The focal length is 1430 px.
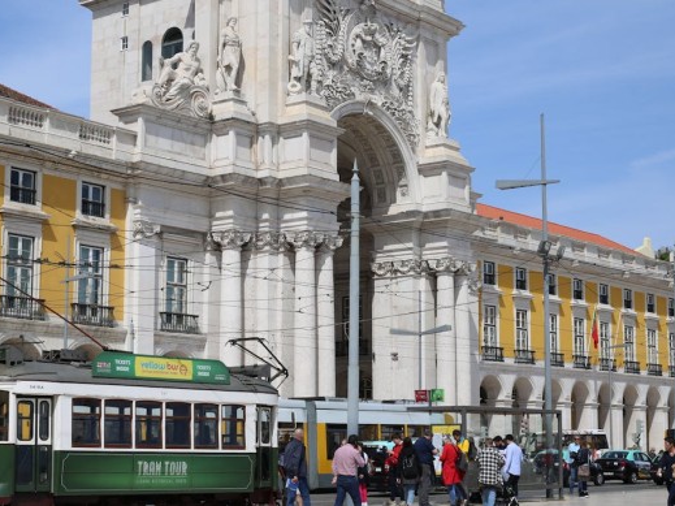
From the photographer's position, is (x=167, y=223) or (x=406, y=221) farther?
(x=406, y=221)

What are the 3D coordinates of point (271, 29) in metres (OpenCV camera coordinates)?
(-2.57, -8.67, 55.41)

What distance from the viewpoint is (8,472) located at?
84.9 feet

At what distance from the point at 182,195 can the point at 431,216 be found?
13261mm

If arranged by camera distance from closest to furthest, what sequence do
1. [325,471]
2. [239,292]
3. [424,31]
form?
[325,471] → [239,292] → [424,31]

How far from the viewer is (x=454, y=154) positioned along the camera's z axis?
62.7 metres

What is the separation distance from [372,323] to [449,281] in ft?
12.9

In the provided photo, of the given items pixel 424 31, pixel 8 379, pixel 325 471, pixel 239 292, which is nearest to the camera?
pixel 8 379

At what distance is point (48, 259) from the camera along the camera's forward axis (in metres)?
47.6

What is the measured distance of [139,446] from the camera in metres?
28.2

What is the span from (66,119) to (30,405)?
78.9ft

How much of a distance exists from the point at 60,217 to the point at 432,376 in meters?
20.2

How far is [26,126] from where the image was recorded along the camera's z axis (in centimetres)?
4741

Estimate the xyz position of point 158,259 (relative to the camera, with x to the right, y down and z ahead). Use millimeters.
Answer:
(-6452, 234, 51287)

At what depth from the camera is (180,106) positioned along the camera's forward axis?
52933 mm

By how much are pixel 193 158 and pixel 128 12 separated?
416 inches

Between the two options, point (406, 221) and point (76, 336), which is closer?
point (76, 336)

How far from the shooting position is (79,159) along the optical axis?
1923 inches

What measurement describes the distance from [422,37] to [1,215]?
24165 millimetres

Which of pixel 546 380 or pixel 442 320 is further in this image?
pixel 442 320

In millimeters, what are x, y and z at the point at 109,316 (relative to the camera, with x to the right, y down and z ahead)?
(-7908, 2215, 49521)

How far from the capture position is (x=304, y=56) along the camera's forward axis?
55707 millimetres

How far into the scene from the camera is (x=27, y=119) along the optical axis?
47.6 m
